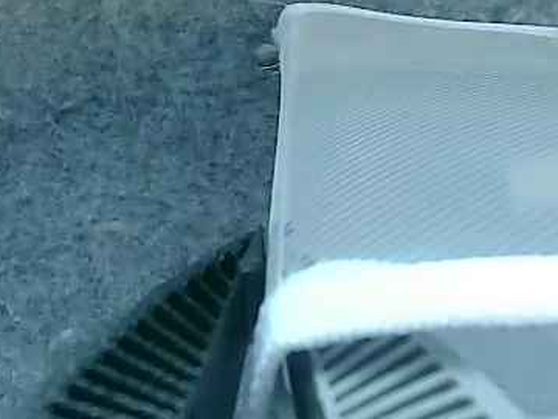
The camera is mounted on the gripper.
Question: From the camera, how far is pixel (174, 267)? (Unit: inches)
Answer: 10.6 inches

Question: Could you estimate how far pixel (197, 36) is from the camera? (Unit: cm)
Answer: 28.5 centimetres

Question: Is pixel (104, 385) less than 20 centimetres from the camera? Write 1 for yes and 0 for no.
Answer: 1

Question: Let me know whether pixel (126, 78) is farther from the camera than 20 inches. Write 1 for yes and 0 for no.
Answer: 0

